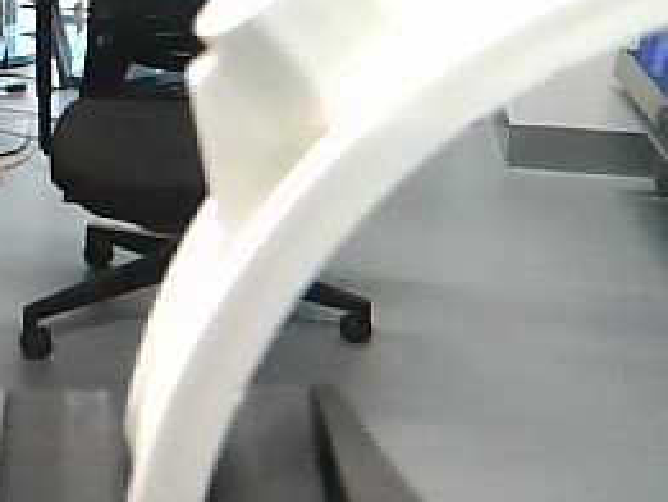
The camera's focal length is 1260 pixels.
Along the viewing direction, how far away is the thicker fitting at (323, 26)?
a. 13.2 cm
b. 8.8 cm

b

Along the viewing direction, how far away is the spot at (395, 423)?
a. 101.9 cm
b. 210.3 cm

b

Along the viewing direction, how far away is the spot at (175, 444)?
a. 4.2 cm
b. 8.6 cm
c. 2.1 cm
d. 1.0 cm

b

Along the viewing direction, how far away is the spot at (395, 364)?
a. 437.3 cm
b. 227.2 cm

b

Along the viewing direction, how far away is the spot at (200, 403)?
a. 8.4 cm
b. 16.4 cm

a

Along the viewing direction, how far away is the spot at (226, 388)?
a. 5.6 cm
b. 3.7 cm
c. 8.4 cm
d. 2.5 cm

c

